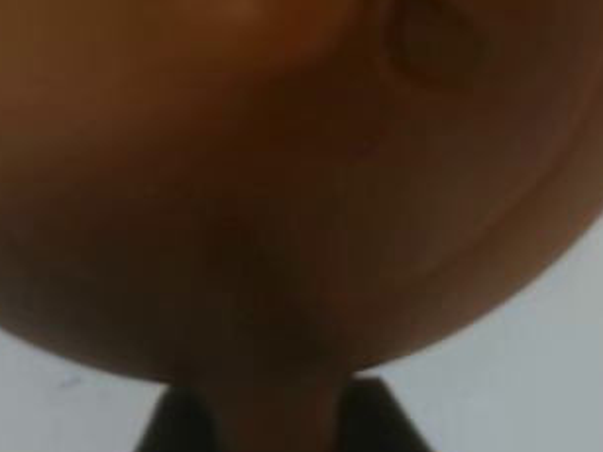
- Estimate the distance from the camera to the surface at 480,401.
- 7.1 in
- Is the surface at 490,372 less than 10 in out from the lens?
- yes
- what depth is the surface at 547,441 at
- 7.3 in
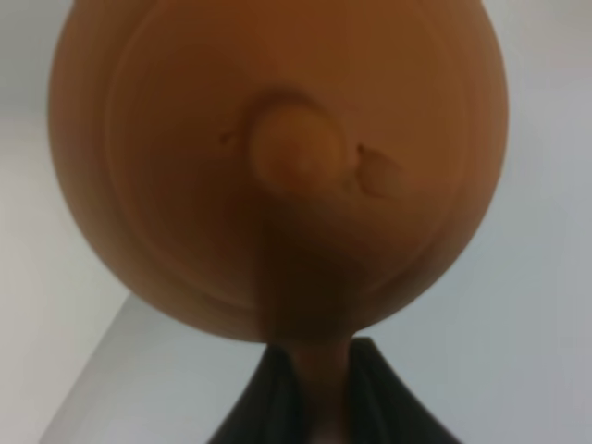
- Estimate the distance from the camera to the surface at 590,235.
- 9.9 in
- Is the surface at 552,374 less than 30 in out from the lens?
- yes
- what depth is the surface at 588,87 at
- 8.8 in
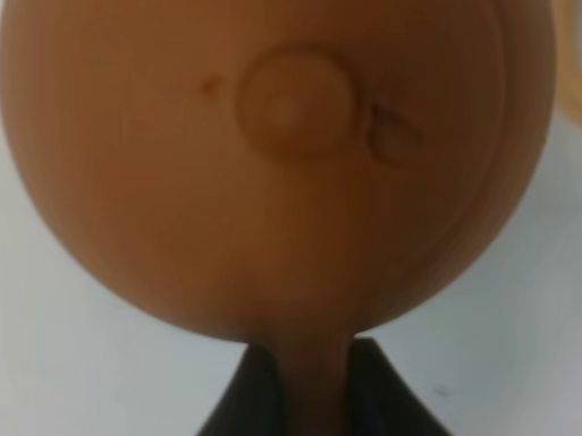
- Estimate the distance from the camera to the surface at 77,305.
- 7.7 in
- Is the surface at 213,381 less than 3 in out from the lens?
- no
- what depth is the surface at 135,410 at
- 8.4 in
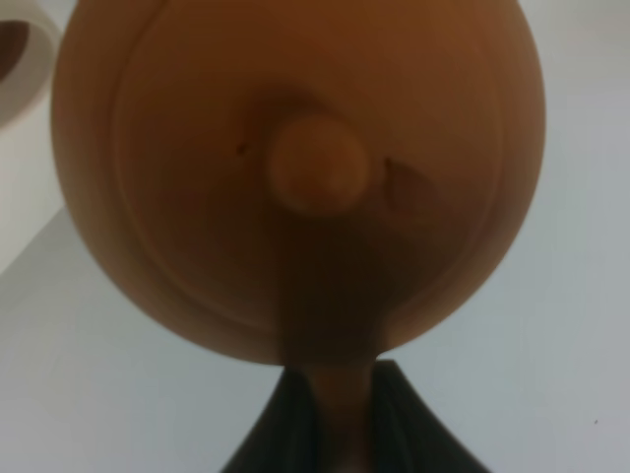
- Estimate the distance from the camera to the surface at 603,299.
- 12.0 in
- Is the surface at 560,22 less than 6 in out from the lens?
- no
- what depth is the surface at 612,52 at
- 11.2 in
